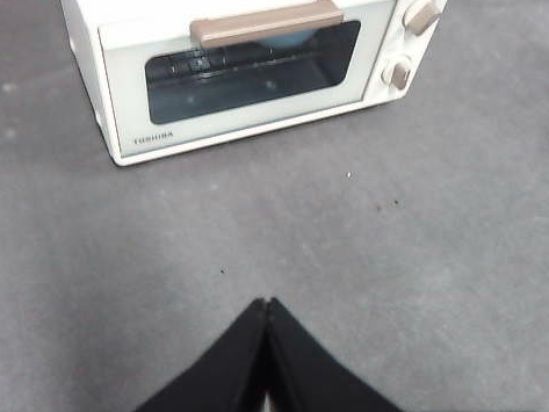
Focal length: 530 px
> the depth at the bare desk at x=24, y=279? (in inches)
19.1 in
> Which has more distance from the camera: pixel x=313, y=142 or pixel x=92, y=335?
pixel x=313, y=142
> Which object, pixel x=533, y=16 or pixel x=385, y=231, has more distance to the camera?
pixel x=533, y=16
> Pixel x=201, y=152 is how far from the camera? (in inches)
23.6 in
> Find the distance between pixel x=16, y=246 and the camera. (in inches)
19.8 in
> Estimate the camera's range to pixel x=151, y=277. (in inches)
19.8 in
